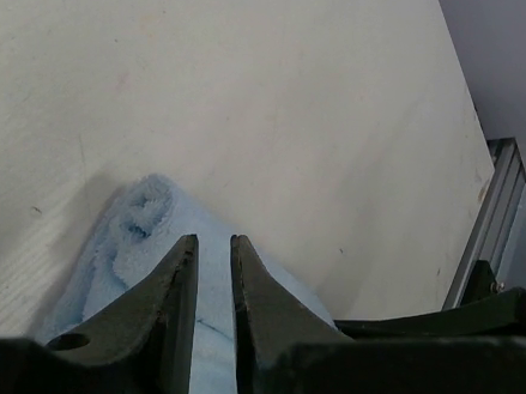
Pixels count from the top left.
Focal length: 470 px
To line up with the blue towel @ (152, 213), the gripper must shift left.
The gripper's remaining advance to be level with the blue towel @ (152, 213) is 2.1 in.
